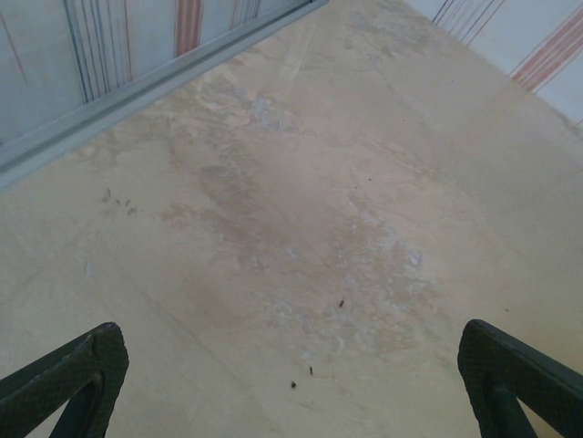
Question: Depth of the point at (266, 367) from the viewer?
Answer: 19.1 cm.

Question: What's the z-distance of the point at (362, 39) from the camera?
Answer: It's roughly 38.6 cm from the lens.

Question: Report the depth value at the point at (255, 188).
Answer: It's roughly 24.7 cm from the lens.

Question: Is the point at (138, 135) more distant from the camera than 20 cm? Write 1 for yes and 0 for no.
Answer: 1

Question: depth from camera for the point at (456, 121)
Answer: The camera is 36.6 cm from the point at (456, 121).

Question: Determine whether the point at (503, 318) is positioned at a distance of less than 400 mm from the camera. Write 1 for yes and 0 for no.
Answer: 1

